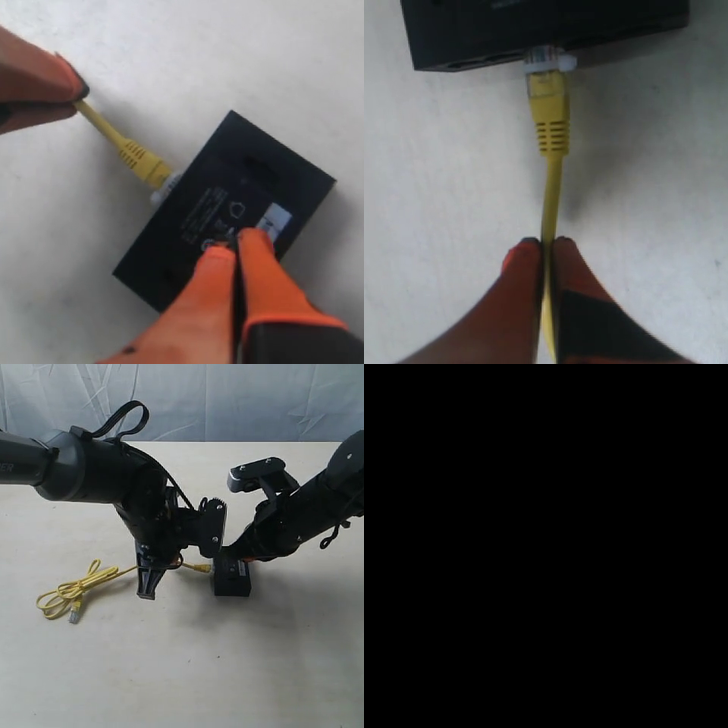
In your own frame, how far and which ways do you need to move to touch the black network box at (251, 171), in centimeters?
1 centimetre right, 2 centimetres up, 4 centimetres forward
